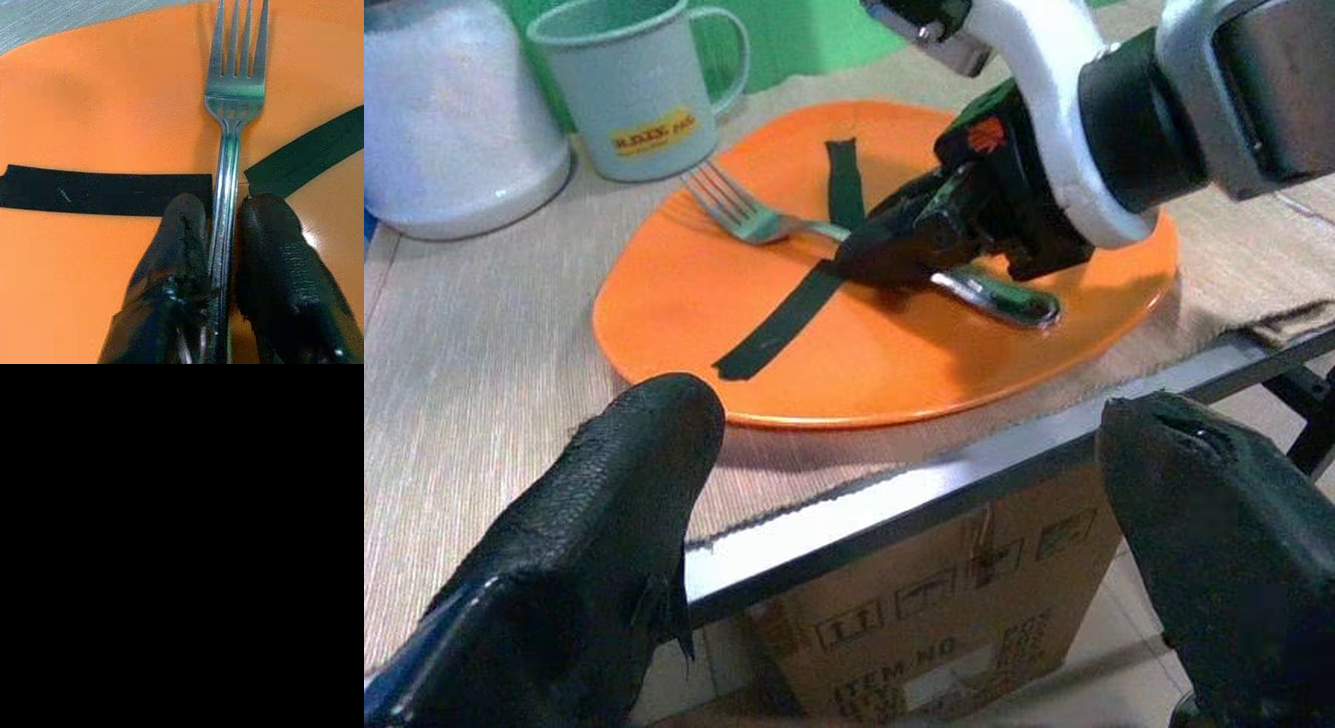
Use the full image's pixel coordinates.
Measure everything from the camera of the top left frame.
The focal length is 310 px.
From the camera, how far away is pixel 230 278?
8.7 centimetres

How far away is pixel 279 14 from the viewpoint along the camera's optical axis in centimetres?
12.4

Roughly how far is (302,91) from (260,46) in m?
0.024

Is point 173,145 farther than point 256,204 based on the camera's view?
Yes

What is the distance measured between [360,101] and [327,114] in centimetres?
1.4

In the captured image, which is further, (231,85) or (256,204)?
(231,85)

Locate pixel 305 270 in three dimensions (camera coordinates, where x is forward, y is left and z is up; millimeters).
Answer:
(61, -25, -18)

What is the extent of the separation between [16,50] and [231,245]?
123mm

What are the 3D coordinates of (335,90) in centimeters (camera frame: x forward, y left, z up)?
(11.6, -6.0, 3.6)

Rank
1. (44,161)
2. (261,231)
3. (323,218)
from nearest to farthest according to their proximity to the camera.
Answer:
(261,231) → (323,218) → (44,161)

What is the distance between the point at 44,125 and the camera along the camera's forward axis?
12.9cm

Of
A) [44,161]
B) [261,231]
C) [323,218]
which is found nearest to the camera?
[261,231]

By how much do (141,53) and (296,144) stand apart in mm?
77

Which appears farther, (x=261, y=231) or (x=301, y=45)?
(x=301, y=45)

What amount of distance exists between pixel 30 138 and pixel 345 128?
0.123 meters

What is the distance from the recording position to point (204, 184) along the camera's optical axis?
0.359 feet

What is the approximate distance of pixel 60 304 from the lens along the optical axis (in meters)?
0.101

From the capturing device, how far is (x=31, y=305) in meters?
0.102

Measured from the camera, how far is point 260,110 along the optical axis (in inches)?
4.46

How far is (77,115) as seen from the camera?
130 mm

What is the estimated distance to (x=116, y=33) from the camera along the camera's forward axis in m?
0.138

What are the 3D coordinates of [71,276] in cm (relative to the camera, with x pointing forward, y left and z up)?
(10.5, 3.7, -3.2)

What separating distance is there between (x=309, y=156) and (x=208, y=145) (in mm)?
37
